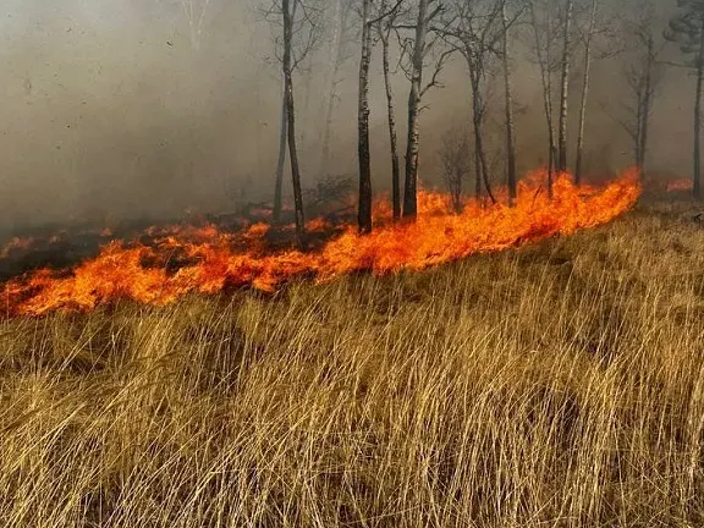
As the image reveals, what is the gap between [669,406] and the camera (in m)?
5.24

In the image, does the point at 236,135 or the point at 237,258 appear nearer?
the point at 237,258

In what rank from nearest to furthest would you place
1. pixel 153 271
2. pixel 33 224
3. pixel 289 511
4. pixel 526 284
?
pixel 289 511 → pixel 526 284 → pixel 153 271 → pixel 33 224

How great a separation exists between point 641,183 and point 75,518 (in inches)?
1176

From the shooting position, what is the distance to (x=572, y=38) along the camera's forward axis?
81.1ft

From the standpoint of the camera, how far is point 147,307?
8864mm

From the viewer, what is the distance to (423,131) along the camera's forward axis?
95.3ft

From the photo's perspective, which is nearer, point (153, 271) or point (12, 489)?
point (12, 489)

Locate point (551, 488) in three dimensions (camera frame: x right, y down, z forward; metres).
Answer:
(1.28, 1.40, 4.19)

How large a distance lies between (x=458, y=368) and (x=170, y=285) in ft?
19.9

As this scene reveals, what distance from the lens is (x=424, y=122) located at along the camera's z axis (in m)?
29.7

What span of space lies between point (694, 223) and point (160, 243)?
45.1ft

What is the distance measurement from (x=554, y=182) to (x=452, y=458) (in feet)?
65.3

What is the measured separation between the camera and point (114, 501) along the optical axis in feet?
13.9

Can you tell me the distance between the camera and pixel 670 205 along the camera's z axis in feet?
72.6

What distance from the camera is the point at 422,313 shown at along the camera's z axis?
24.8ft

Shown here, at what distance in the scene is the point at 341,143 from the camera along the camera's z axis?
3438 cm

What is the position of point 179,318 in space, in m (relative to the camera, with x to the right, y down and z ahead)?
(-2.07, 0.62, 8.13)

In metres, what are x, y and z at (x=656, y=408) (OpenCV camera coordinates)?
(2.46, 1.15, 5.14)

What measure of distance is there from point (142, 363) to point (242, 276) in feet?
15.3

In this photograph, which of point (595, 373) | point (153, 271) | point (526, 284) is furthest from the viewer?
point (153, 271)

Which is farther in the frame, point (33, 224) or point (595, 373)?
point (33, 224)

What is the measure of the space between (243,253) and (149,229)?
219 inches
